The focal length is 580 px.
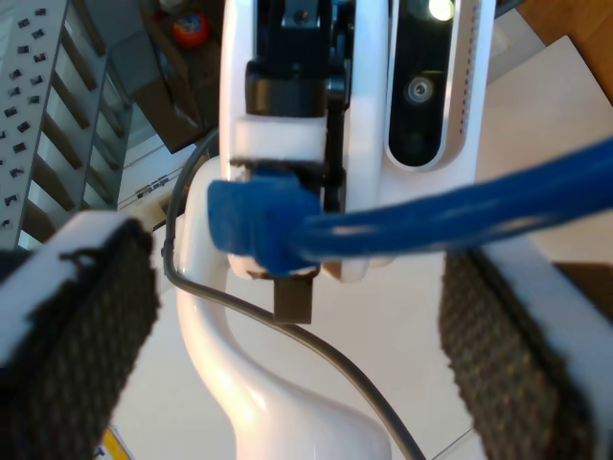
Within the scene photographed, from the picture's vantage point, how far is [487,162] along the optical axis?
5.581 ft

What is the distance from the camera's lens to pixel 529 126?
1.718m

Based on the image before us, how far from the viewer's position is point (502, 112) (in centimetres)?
172.2

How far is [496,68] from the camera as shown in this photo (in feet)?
6.003

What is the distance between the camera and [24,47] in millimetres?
3026

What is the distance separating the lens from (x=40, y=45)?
303.5cm

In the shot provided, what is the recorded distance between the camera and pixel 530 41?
1.857m

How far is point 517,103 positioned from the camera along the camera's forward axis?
1727 millimetres

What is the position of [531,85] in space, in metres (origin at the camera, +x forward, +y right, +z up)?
(1.737, 0.643, 0.420)

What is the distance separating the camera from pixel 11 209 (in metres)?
2.871
